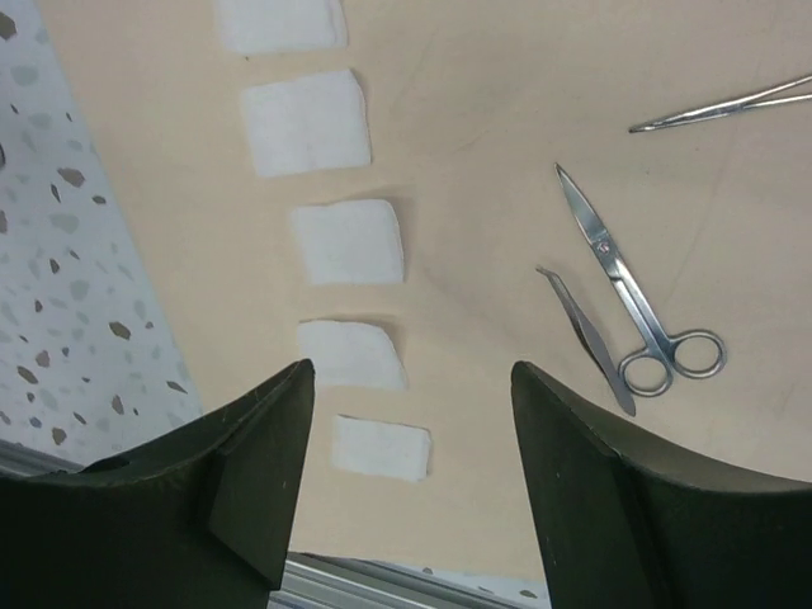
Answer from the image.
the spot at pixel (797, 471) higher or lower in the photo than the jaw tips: lower
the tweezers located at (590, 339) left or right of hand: right
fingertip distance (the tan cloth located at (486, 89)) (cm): 15.0
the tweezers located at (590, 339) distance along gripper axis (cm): 7.9
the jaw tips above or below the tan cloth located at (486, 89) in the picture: below
